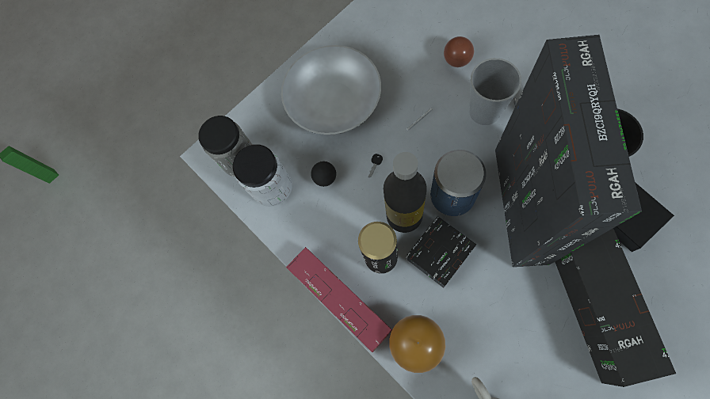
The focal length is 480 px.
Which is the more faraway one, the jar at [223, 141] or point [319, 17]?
Point [319, 17]
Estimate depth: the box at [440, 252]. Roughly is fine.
0.74 meters
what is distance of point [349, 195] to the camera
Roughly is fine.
0.81 meters
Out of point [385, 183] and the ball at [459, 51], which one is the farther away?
The ball at [459, 51]
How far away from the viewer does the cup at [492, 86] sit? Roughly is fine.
0.81 meters
